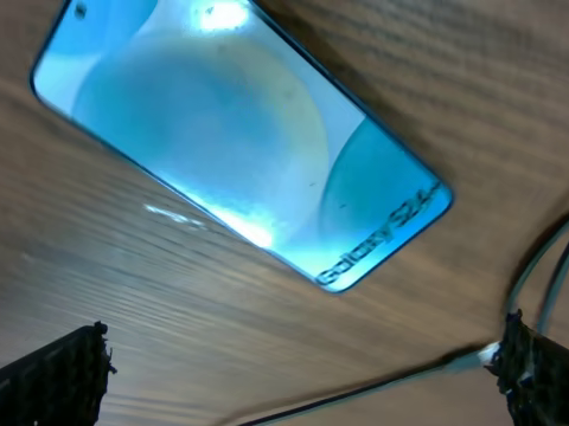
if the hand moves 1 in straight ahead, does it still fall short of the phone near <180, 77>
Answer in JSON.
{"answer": true}
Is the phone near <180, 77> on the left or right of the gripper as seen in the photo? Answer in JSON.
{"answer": "left"}
